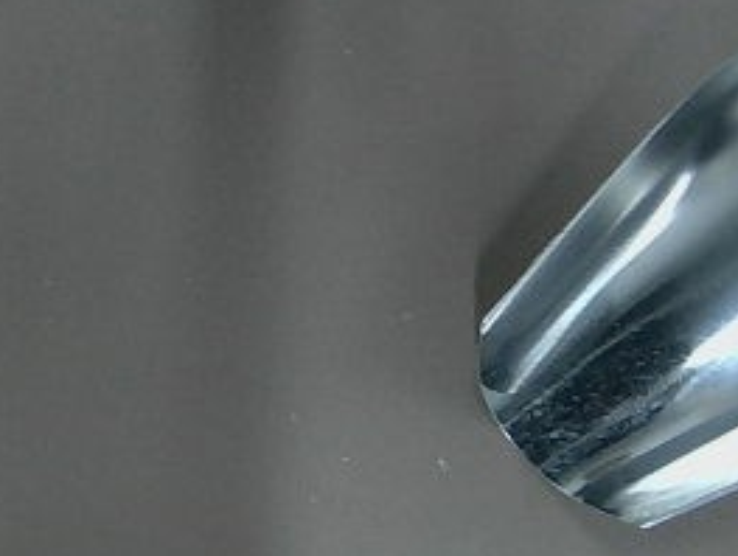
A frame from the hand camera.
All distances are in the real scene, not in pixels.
Q1. For the log: distance between the spot at (155, 153) and the spot at (338, 212)? Tell me briefly.
A1. Approximately 56 millimeters.

Q2. what depth is the spot at (43, 102) at
Answer in a sentence.
A2. The spot at (43, 102) sits about 375 millimeters away.

Q3. The spot at (279, 388) is how far from the camera? Tell me briefly.
A3. About 373 millimeters from the camera.

